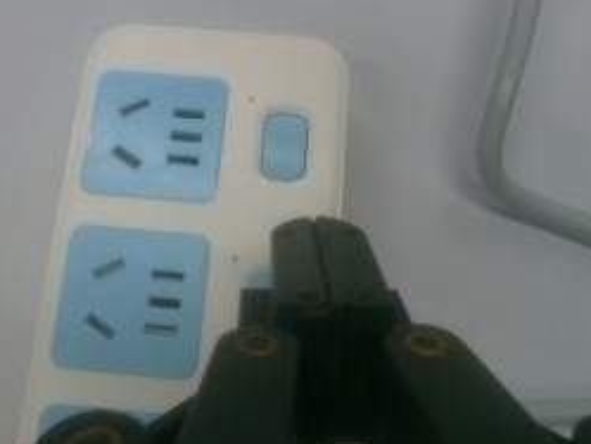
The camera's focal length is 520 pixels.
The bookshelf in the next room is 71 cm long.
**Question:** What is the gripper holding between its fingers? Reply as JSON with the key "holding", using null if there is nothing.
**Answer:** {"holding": null}

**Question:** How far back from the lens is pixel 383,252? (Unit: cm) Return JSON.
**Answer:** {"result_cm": 15.6}

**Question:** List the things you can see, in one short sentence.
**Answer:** I can see a white and blue power strip, a grey cable, a pale surface and a black gripper.

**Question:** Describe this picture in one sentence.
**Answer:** A closed black gripper is seen over a white power strip with blue sockets and switches, with a grey cable off to the right on a pale surface.

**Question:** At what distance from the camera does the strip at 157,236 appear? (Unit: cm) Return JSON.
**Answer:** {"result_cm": 12.4}

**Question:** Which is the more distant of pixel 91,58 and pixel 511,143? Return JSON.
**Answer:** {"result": "pixel 511,143"}

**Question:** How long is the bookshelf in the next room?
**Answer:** The bookshelf is 71 cm long.

